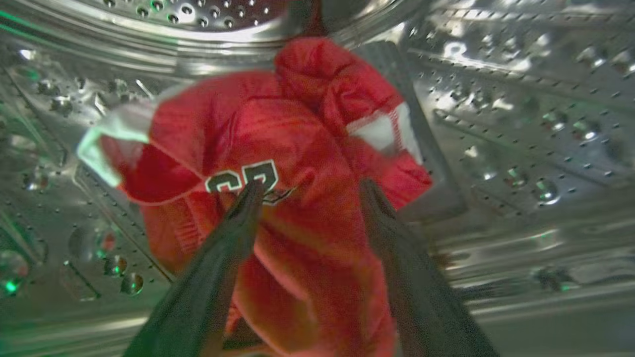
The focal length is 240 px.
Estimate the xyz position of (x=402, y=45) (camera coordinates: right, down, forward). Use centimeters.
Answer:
(9.2, -13.5, 25.9)

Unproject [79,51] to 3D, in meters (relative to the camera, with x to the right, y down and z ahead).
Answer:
(-0.202, -0.103, 0.197)

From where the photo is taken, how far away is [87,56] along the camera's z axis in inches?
7.90

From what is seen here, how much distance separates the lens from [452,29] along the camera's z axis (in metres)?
0.237

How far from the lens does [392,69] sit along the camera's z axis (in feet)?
0.815

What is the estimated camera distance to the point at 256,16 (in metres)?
0.254

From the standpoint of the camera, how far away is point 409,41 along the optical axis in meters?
0.257

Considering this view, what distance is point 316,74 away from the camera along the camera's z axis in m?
0.183

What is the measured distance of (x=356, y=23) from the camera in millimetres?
275

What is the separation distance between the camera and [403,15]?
0.856ft

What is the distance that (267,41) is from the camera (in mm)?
273
